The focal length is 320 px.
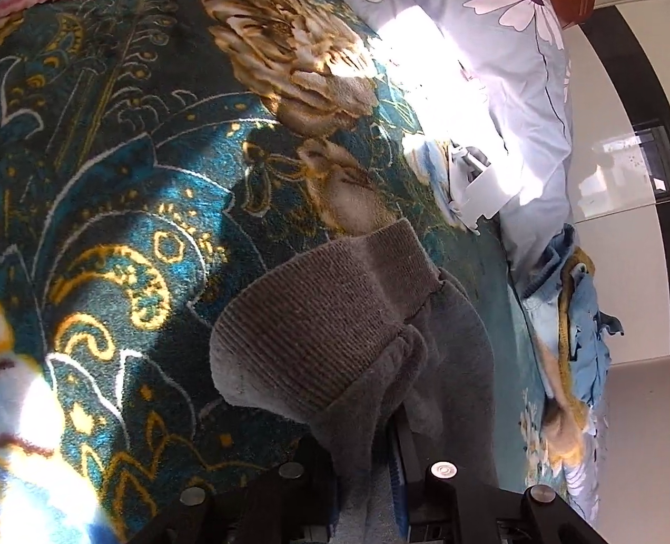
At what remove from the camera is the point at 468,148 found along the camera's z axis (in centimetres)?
42.7

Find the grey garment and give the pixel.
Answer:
(441, 351)

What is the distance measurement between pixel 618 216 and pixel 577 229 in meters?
0.272

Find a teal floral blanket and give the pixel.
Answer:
(110,226)

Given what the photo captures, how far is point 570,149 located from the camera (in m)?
0.367

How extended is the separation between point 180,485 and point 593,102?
6.287 feet

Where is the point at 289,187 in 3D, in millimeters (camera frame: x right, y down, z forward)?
(-31, -57, 211)

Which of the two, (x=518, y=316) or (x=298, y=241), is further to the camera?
(x=518, y=316)

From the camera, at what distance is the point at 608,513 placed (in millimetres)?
1249

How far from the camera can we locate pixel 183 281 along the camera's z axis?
0.145 m

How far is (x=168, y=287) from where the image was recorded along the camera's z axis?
13.9 cm

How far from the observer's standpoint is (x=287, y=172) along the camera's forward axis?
213 millimetres

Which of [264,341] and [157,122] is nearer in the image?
[264,341]

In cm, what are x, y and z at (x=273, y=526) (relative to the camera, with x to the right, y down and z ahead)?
(-1.5, 5.3, 5.2)

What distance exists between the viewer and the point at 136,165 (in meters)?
0.137

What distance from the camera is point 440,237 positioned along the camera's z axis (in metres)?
0.339

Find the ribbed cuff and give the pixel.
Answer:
(315, 314)

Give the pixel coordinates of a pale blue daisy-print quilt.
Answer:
(509, 57)

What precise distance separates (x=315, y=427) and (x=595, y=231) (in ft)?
6.356

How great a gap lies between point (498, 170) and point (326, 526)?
41.7cm

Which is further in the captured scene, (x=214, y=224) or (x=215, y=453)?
(x=214, y=224)
